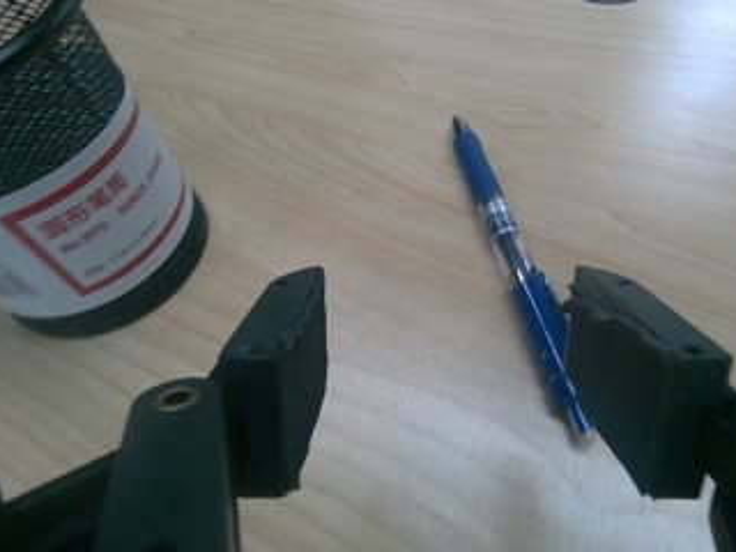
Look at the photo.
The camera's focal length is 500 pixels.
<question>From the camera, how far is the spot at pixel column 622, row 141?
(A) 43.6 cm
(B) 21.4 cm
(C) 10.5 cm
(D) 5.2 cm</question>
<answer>(B)</answer>
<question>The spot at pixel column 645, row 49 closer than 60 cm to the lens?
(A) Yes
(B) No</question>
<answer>(A)</answer>
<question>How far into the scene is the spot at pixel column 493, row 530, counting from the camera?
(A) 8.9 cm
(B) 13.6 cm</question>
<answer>(B)</answer>
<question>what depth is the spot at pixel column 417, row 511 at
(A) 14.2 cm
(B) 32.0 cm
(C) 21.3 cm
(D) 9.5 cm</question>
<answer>(A)</answer>
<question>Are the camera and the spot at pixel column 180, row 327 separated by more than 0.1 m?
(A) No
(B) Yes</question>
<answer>(B)</answer>
